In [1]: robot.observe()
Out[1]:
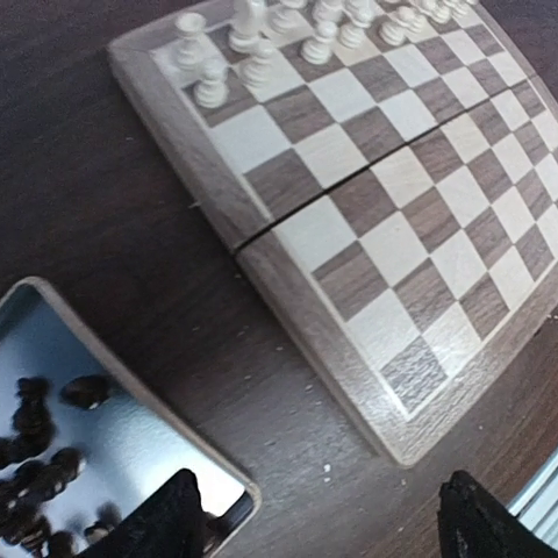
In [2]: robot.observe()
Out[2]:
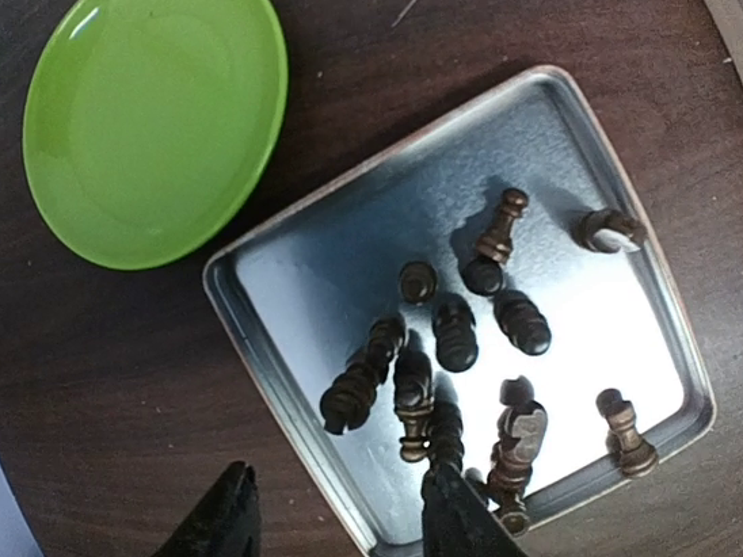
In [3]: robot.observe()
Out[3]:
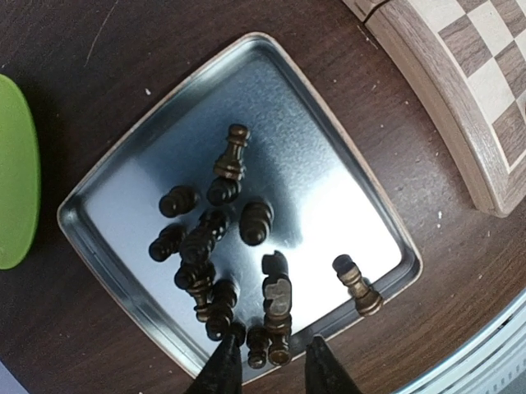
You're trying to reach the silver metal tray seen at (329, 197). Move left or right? right
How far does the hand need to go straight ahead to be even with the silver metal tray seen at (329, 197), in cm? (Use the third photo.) roughly 7.6 cm
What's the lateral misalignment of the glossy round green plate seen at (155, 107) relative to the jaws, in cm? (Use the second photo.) left: 8.7 cm
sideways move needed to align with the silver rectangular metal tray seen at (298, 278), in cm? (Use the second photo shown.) left: 1.7 cm
